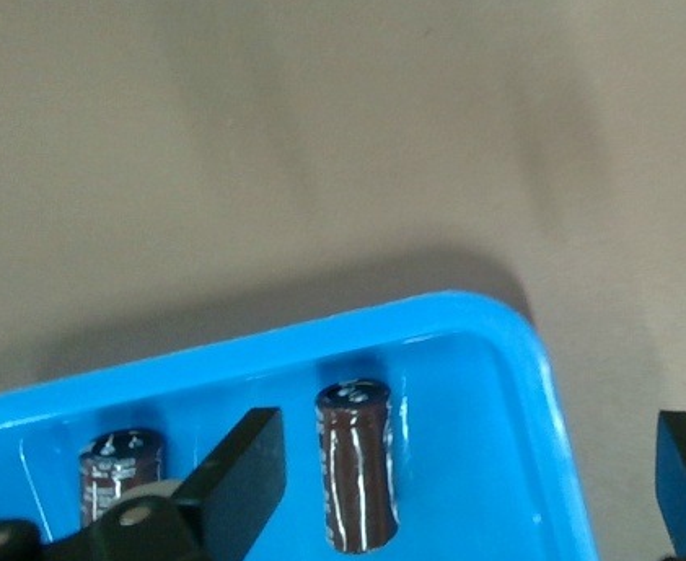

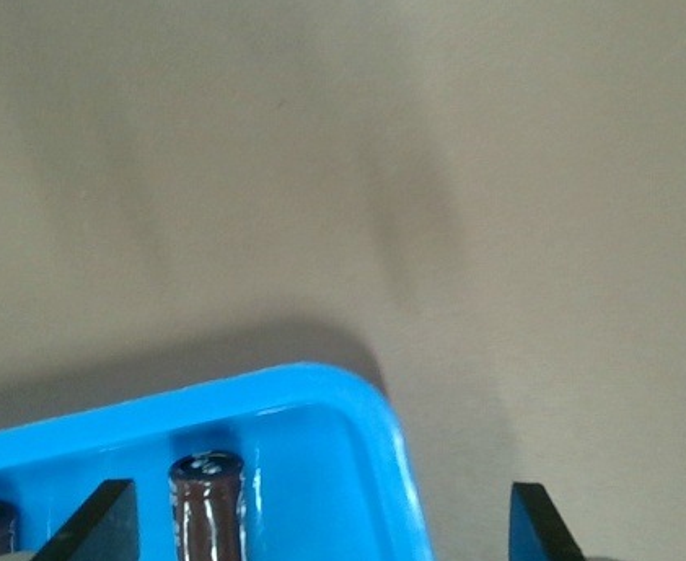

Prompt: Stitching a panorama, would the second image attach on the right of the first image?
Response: Yes

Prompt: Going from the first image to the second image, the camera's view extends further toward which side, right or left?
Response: Right

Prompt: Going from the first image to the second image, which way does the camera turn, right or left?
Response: Right

